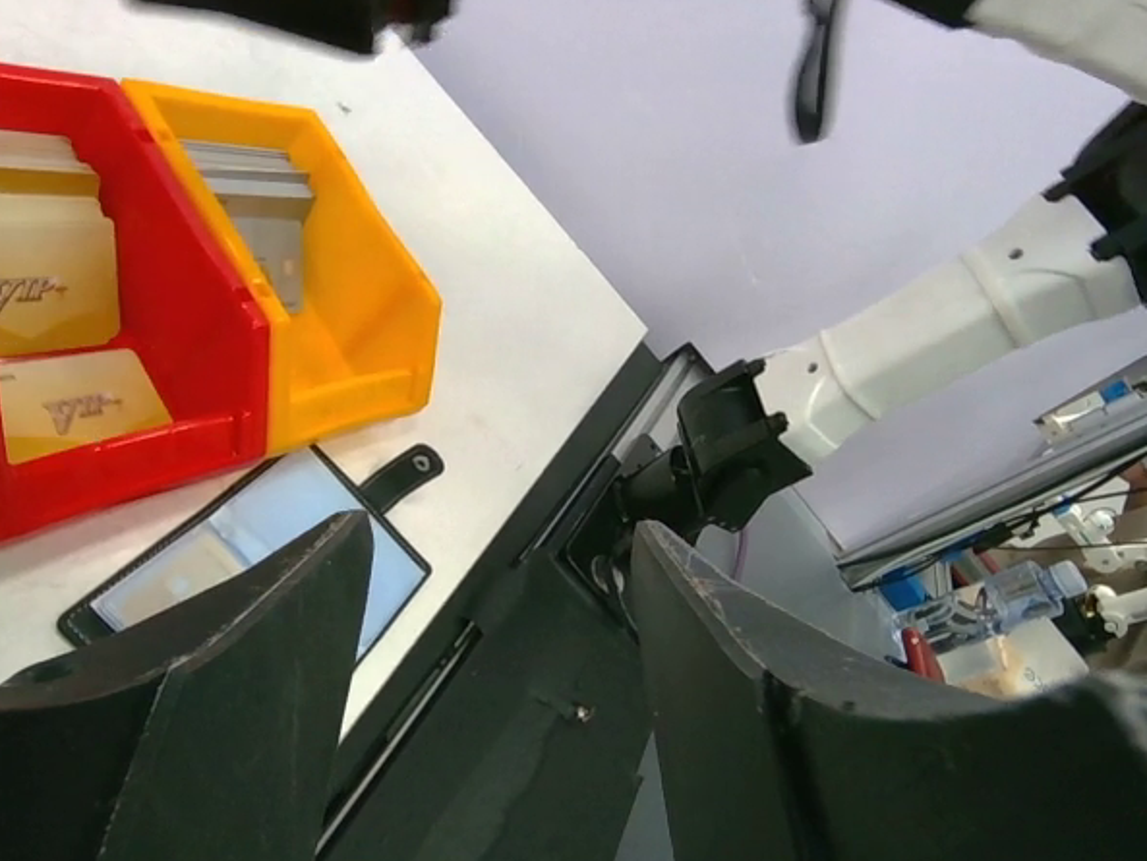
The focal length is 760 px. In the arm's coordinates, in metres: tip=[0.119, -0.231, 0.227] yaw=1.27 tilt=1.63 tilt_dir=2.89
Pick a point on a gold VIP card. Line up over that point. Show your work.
Gold VIP card: pixel (28, 262)
Going straight down, the gripper lands at: (115, 806)
Offset right in the picture ≈ -0.120 m
Offset up in the picture ≈ 0.182 m
Picture right, in the arm's axes = (cos(yaw), sin(yaw)) = (cos(1.27), sin(1.27)) = (0.296, 0.955)
Picture up, in the arm's axes = (-sin(yaw), cos(yaw)) = (-0.955, 0.296)
Move = offset right × picture right + offset up × picture up = -0.120 × (0.296, 0.955) + 0.182 × (-0.955, 0.296) = (-0.209, -0.061) m
Target = tip + move = (0.119, -0.231) + (-0.209, -0.061) = (-0.090, -0.292) m
Distance to move = √((-0.209)² + (-0.061)²) = 0.218 m
Lined up before the move (within 0.02 m)? 0.218 ≥ 0.02, so no
